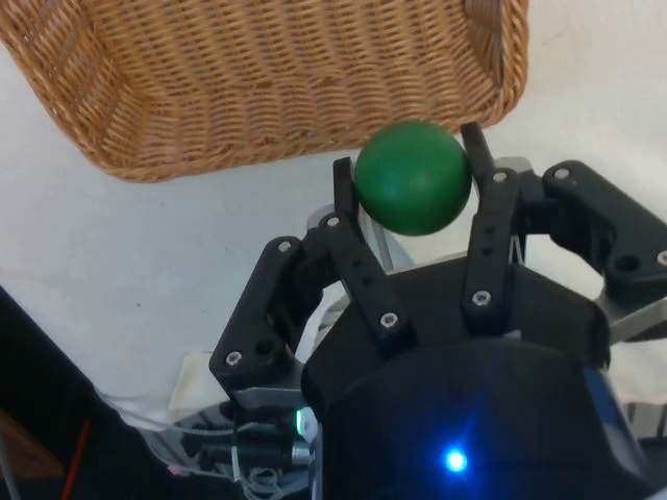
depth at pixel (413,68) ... 425 millimetres.
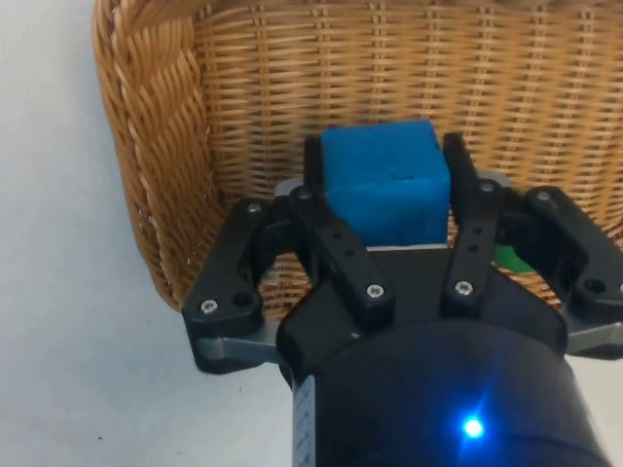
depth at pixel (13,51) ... 293 millimetres.
